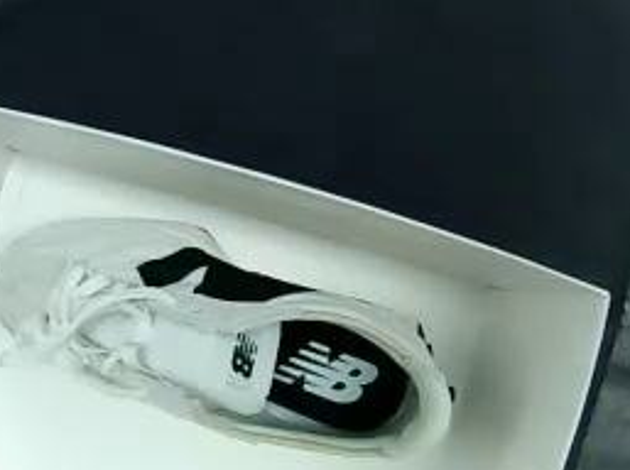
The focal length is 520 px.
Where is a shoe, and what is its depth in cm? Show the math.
Position in the image: (131, 302)
Opposite edges: (193, 416), (245, 271)
Size in pixels = √((245 - 193)² + (416 - 271)²) = 154 px
Actual size ≈ 8.3 cm
Distance = focal length · actual size / size in pixels = 520 · 8.3 / 154 = 28.0 cm
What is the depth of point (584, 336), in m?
0.218
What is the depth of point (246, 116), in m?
0.337
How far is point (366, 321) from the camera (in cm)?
26.0
